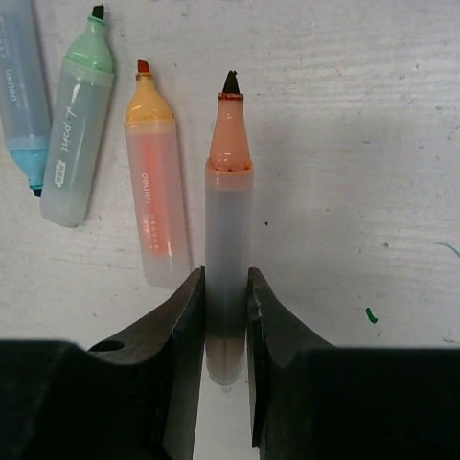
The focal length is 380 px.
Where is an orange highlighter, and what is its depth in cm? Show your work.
Pixel: (150, 131)
Endpoints: (143, 60), (167, 288)
Apparent size = sqrt((167 - 143)**2 + (288 - 60)**2) = 229 px
Real size ~ 10.8 cm
Distance = focal length * real size / apparent size = 380 * 10.8 / 229 = 17.9 cm
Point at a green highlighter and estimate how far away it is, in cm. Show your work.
Pixel: (86, 74)
Endpoints: (54, 110), (103, 119)
Apparent size = sqrt((103 - 54)**2 + (119 - 110)**2) = 50 px
Real size ~ 2.2 cm
Distance = focal length * real size / apparent size = 380 * 2.2 / 50 = 16.7 cm
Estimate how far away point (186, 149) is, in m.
0.175
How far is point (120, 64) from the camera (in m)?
0.172
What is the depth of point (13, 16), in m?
0.167
